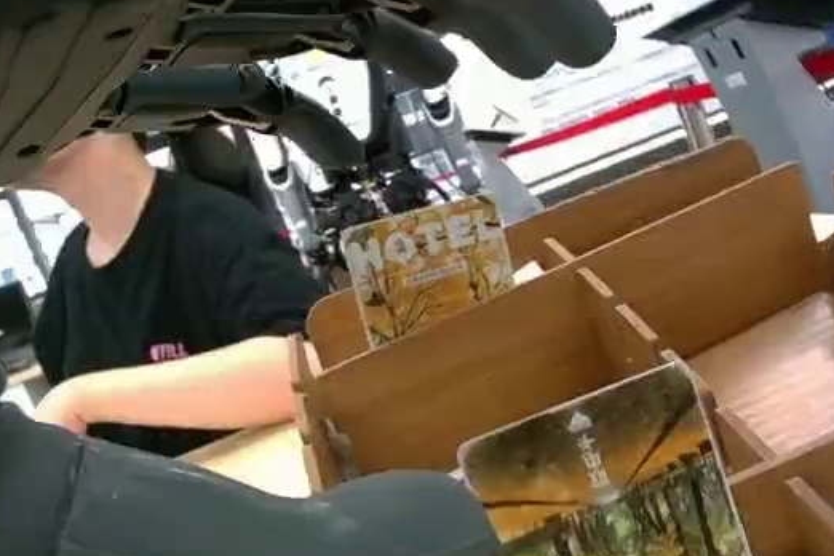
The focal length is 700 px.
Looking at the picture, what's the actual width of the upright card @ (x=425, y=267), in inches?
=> 1.5 inches
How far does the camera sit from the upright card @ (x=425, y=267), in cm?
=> 23.4 centimetres
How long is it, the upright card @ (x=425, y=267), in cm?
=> 5.4 centimetres
